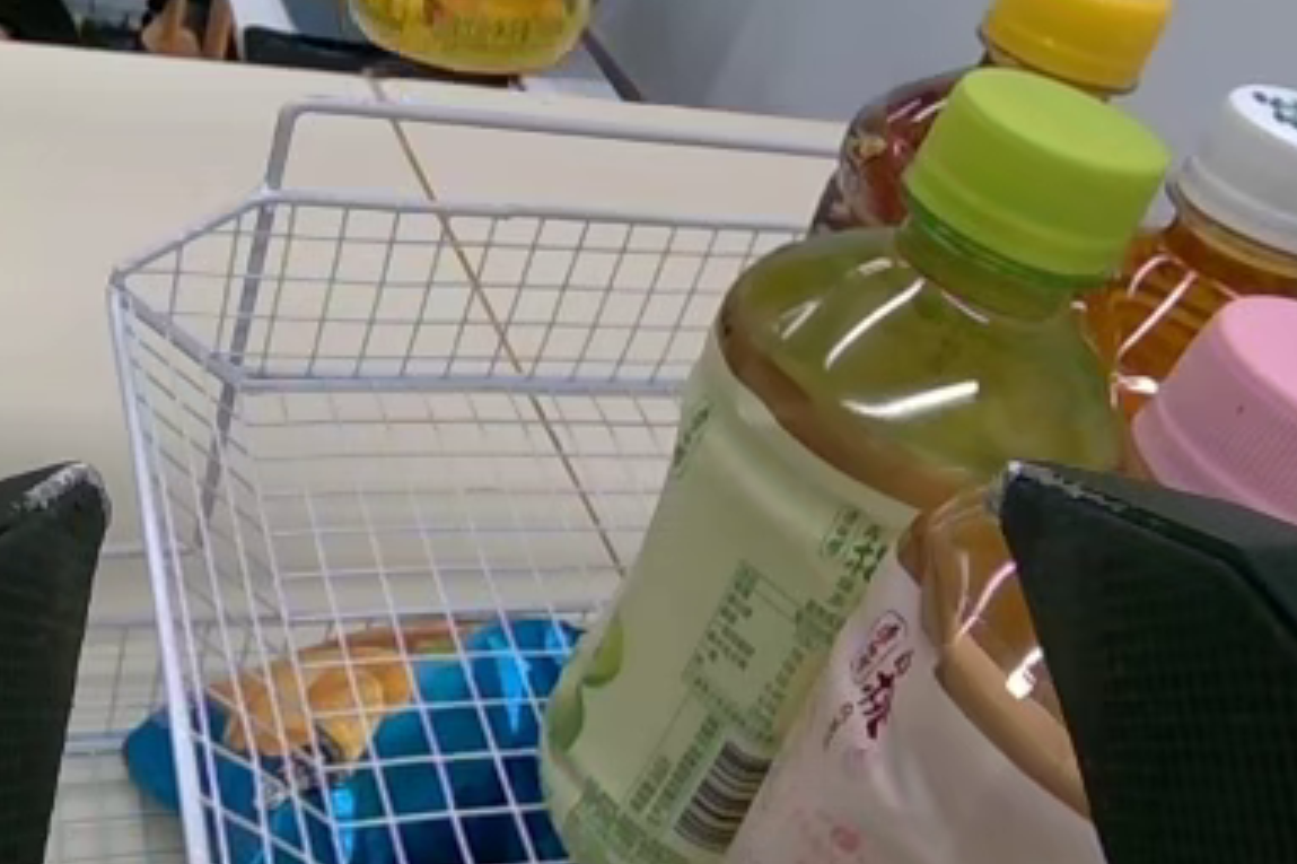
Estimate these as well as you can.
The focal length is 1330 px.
Width of the green cap at (1037, 171) please. Give it in millimetres.
Roughly 29 mm

